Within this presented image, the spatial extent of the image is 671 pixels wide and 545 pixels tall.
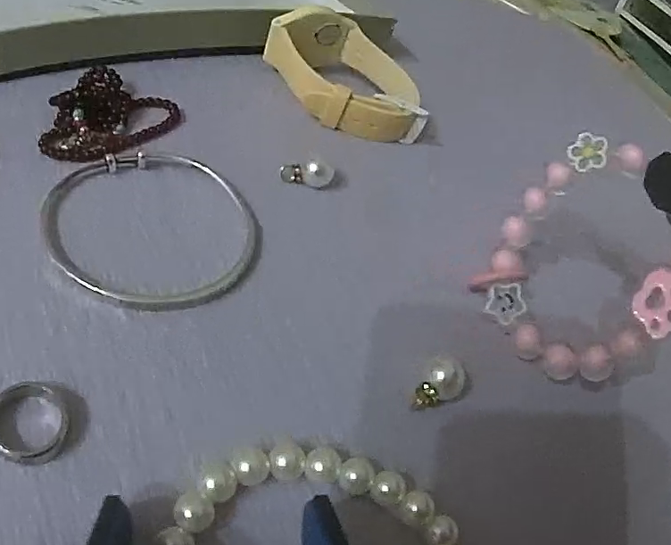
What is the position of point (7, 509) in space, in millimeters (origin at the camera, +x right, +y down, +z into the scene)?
(-76, 54, 103)

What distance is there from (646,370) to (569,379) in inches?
2.22

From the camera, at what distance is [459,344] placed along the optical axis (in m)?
0.183

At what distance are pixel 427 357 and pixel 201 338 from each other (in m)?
0.073

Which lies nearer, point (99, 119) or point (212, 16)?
point (99, 119)

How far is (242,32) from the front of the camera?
0.265 m

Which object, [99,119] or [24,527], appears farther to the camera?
[99,119]

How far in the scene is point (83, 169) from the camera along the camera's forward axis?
18.1 centimetres

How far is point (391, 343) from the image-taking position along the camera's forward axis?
17.4cm

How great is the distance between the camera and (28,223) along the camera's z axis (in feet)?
0.531

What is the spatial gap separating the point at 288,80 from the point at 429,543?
207mm

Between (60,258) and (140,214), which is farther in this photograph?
(140,214)

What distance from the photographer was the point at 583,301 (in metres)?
0.227

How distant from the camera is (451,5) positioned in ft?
1.584

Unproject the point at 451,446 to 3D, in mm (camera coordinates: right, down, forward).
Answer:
(36, 50, 156)

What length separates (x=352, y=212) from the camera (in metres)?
0.211

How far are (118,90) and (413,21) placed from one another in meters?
0.271
